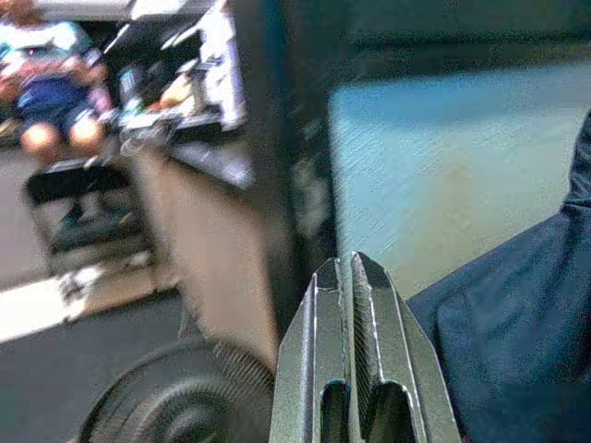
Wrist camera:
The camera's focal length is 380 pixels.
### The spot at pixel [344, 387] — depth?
It's about 67 mm away.

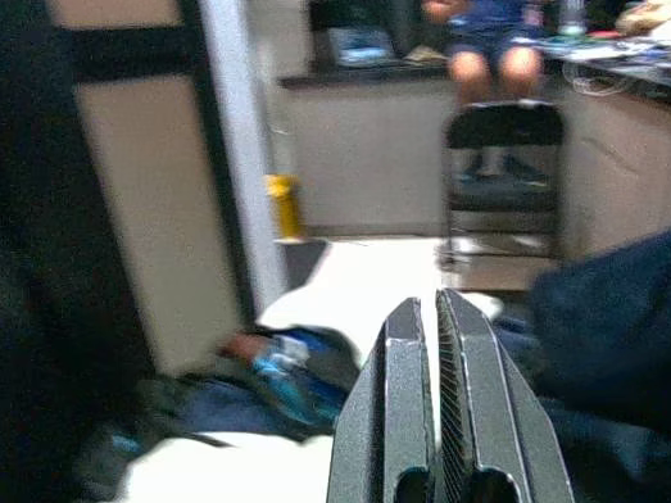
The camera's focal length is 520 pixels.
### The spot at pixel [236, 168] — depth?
It's about 1146 mm away.

